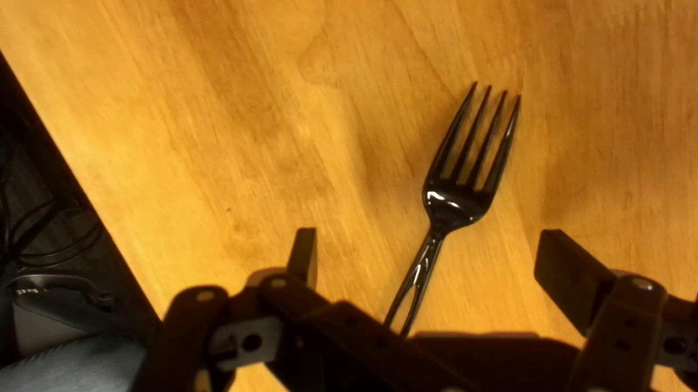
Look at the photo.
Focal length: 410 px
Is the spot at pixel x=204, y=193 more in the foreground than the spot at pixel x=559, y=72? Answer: No
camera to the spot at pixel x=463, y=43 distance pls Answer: Approximately 164 mm
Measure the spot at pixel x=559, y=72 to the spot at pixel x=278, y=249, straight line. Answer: Approximately 155 mm
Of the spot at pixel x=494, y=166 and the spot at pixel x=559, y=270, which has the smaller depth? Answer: The spot at pixel x=559, y=270
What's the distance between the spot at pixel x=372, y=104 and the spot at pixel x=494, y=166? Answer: Approximately 59 mm
